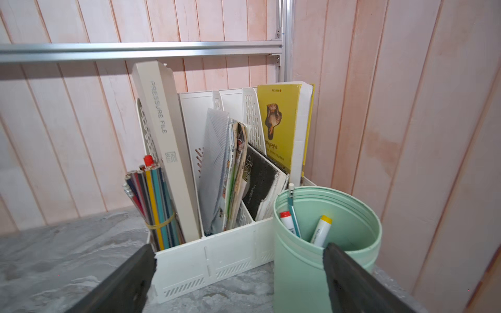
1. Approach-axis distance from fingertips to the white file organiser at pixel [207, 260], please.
4.4 in.
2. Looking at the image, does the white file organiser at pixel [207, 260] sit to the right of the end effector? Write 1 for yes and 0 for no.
0
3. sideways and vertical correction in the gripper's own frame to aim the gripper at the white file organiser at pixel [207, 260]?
2.1 in to the left, 6.8 in down.
